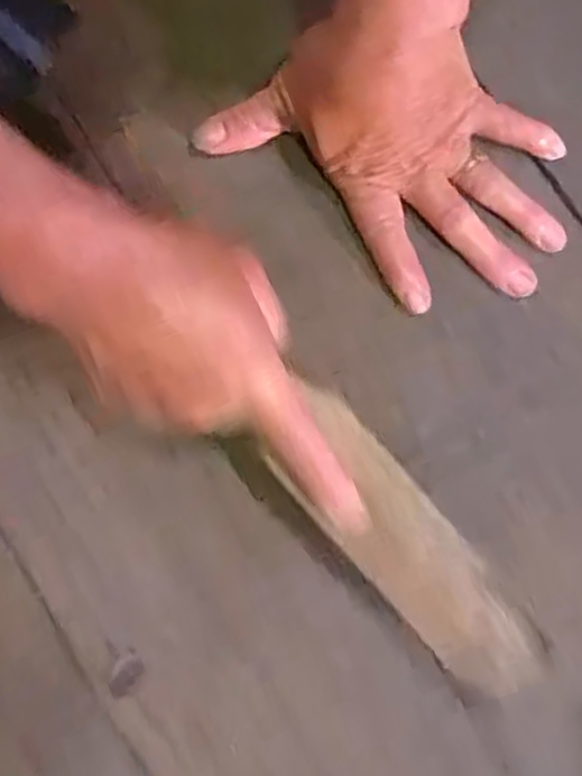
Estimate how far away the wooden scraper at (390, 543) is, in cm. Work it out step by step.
Edges: (300, 389), (546, 667)
Actual size ≈ 14.6 cm
Size in pixels = sqrt((546 - 300)^2 + (667 - 389)^2) = 371 px
Focal length ≈ 780 px
Distance = focal length * actual size / size in pixels = 780 * 14.6 / 371 = 30.7 cm
